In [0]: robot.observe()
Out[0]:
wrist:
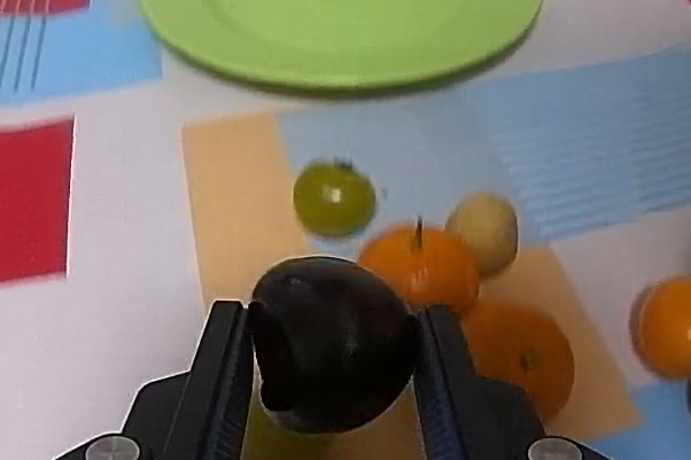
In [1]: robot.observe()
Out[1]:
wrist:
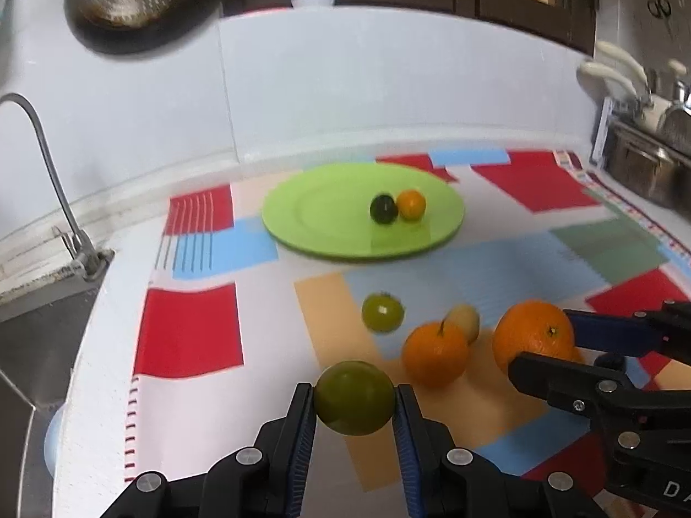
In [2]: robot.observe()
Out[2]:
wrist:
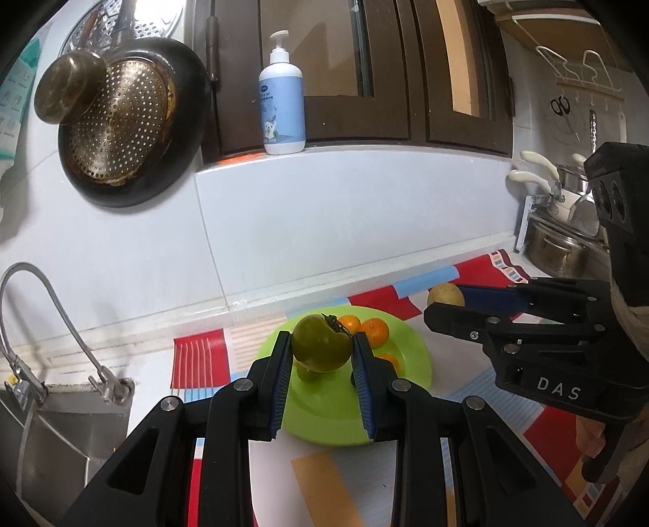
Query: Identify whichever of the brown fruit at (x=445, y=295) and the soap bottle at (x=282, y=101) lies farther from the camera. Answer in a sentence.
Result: Between the brown fruit at (x=445, y=295) and the soap bottle at (x=282, y=101), the object deeper in the scene is the soap bottle.
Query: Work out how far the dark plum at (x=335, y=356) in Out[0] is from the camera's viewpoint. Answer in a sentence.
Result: The camera's distance to the dark plum at (x=335, y=356) in Out[0] comes out to 105 millimeters.
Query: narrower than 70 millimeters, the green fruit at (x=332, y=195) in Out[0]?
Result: Yes.
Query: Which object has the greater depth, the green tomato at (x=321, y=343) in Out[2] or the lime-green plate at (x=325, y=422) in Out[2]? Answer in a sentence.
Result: Looking at the green tomato at (x=321, y=343) in Out[2] and the lime-green plate at (x=325, y=422) in Out[2], the one further back is the lime-green plate.
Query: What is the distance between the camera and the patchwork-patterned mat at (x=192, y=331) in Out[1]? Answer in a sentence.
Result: The z-distance from the camera to the patchwork-patterned mat at (x=192, y=331) in Out[1] is 240 millimeters.
